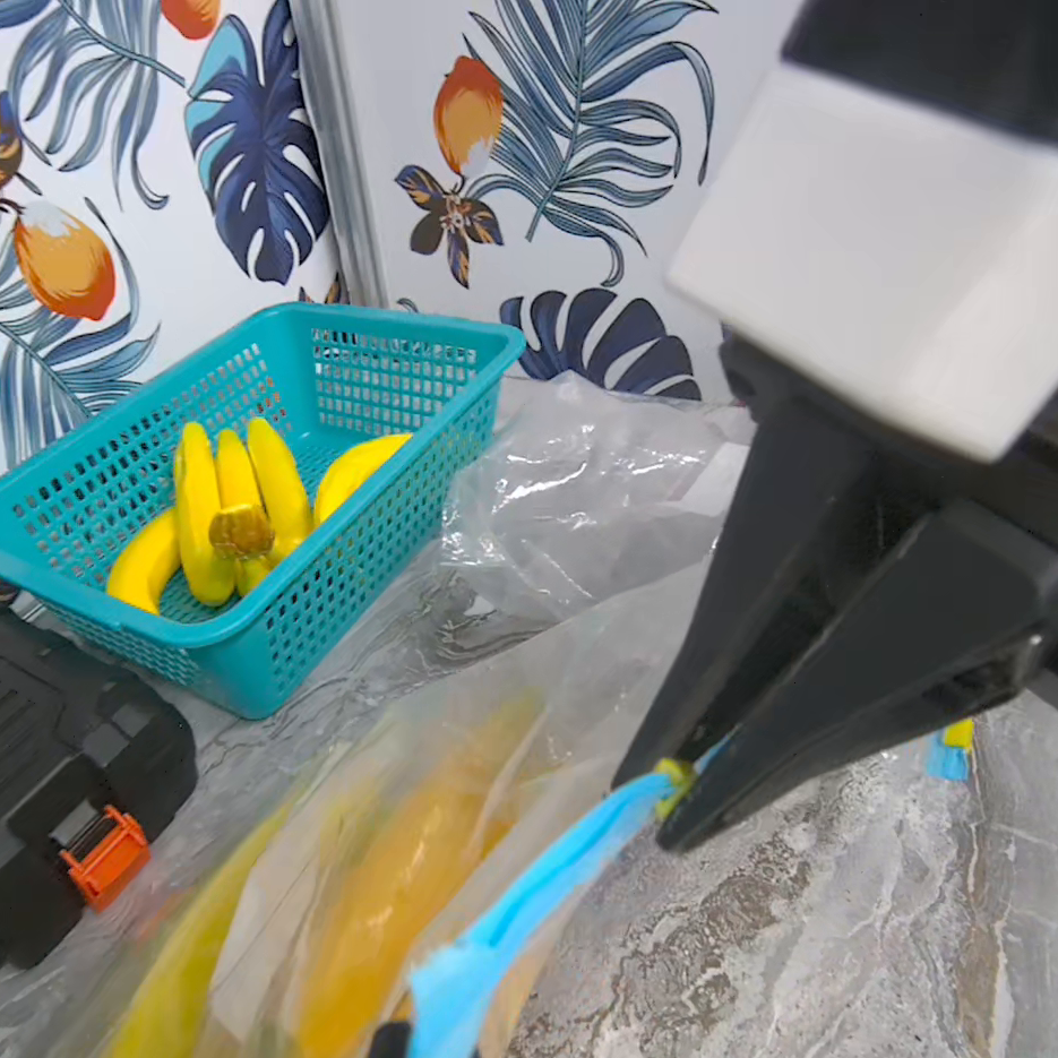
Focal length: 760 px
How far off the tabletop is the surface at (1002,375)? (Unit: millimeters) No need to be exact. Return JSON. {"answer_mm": 300}
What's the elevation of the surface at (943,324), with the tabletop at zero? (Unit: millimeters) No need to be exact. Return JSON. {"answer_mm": 305}
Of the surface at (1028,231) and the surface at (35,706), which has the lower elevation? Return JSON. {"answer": "surface at (35,706)"}
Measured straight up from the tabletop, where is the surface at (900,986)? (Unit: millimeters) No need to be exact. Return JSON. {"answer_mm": 0}
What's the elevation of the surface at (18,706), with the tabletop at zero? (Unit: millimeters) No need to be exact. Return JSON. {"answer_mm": 76}
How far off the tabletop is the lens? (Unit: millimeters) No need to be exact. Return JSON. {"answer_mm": 334}
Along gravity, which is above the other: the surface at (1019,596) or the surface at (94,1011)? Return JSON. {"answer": "surface at (1019,596)"}
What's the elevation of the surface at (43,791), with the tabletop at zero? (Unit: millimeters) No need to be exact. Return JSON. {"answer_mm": 73}
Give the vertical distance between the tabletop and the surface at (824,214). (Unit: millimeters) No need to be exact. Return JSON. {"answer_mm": 311}
